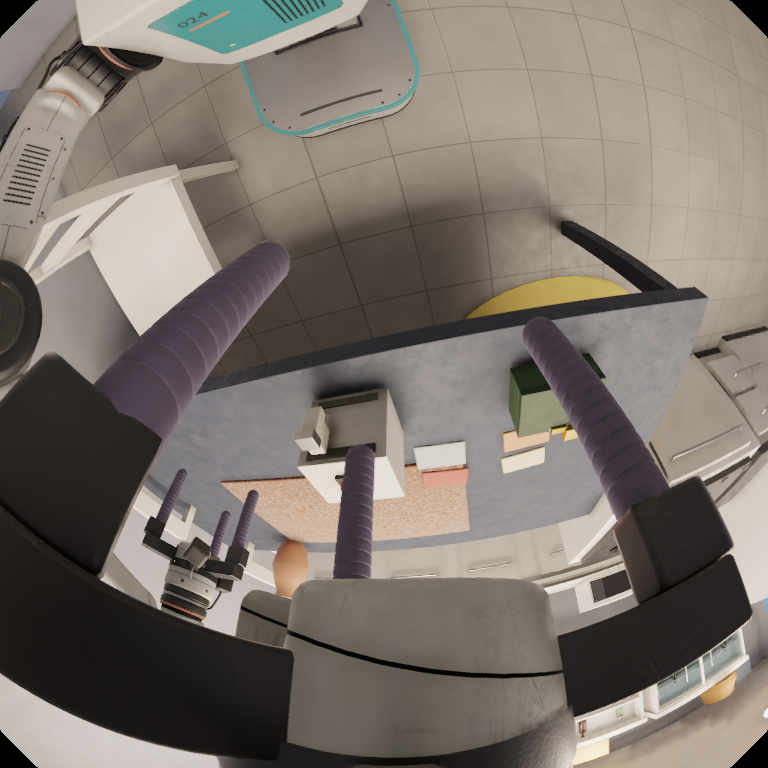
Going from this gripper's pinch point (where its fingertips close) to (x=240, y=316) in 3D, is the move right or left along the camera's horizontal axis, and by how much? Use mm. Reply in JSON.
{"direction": "left", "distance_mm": 39}

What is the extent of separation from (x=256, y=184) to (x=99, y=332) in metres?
1.16

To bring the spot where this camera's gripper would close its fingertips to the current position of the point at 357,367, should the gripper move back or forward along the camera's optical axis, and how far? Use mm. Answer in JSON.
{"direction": "forward", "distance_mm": 509}

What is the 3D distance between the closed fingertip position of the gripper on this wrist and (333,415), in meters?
0.53

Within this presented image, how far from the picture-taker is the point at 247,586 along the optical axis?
6.165ft

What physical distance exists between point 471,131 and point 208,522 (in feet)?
7.03

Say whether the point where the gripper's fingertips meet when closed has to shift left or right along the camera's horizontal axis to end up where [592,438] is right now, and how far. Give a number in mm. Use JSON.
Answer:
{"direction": "right", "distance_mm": 55}

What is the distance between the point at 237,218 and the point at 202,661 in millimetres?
1424

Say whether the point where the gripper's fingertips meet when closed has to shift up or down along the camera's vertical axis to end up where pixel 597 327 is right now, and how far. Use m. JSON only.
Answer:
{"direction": "up", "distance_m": 0.110}

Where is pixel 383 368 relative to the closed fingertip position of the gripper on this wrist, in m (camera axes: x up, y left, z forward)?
(0.019, 0.005, 0.510)

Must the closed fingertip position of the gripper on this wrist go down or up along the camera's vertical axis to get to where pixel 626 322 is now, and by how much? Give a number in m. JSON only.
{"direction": "up", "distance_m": 0.125}

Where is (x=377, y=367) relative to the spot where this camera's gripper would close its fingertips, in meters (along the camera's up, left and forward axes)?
(0.021, 0.017, 0.508)

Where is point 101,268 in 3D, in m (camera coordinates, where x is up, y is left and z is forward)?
(0.401, 0.980, 0.711)

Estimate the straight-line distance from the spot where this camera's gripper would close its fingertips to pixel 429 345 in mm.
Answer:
481

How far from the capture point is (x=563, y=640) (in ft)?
0.12

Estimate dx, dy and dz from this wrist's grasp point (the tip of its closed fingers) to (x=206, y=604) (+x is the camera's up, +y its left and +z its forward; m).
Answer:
(-0.287, 0.225, 0.134)

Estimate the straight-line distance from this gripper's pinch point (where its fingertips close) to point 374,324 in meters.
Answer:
1.34

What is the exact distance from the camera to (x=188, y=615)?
24.4 centimetres

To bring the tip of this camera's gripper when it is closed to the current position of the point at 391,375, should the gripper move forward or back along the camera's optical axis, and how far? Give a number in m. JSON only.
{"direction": "forward", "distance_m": 0.522}

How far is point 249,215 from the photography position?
42.67 inches
